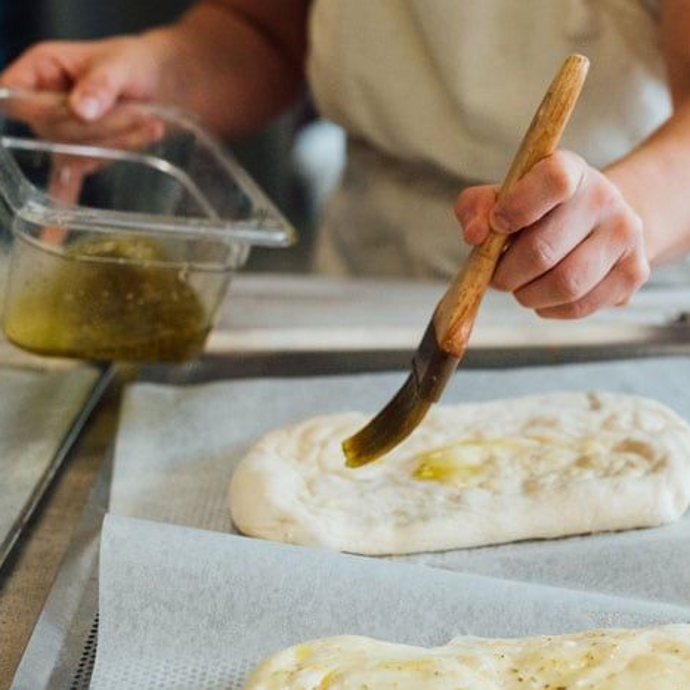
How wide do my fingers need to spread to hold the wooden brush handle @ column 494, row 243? Around 2.1 cm, I'd say.
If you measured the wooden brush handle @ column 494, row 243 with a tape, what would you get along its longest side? My estimate is 15.7 cm.
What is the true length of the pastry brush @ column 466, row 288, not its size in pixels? Estimated 23.0 cm.
